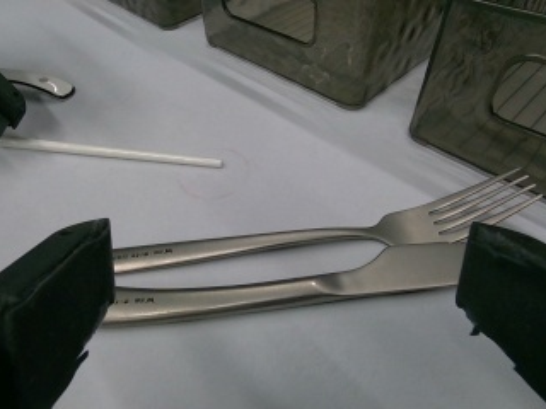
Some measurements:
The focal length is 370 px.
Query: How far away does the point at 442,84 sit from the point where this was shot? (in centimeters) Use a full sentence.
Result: The point at 442,84 has a depth from the camera of 18.3 cm.
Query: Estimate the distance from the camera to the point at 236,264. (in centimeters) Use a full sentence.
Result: Relative to the camera, the point at 236,264 sits at a depth of 16.4 cm.
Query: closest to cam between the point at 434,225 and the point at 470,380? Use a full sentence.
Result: Checking the point at 434,225 against the point at 470,380, the one with less depth is the point at 470,380.
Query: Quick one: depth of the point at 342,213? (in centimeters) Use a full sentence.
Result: Seen from the camera, the point at 342,213 lies at a depth of 18.1 cm.
